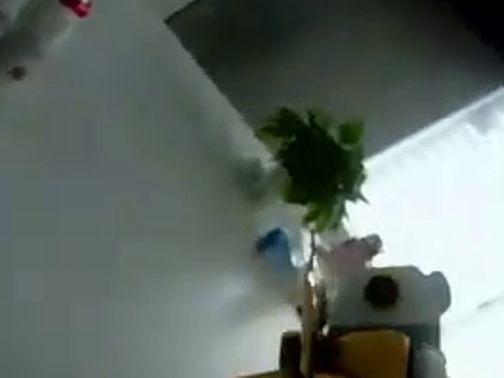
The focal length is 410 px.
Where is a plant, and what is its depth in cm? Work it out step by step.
Position in the image: (319, 157)
Edges: (304, 114), (344, 217)
Apparent size = √((344 − 304)² + (217 − 114)²) = 110 px
Real size ≈ 32.9 cm
Distance from the camera = focal length × real size ÷ apparent size = 410 × 32.9 ÷ 110 = 122.6 cm
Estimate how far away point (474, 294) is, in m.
2.23
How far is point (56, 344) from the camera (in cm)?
25.5
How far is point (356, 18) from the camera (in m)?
2.98
